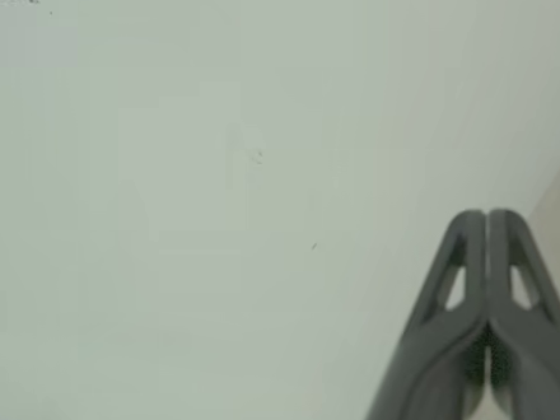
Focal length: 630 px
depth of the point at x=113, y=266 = 89.3 centimeters
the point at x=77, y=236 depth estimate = 87.4 centimeters
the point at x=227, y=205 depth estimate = 78.0 centimeters
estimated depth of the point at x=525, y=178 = 64.0 centimeters
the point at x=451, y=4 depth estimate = 55.8 centimeters
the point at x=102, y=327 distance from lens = 97.3 centimeters
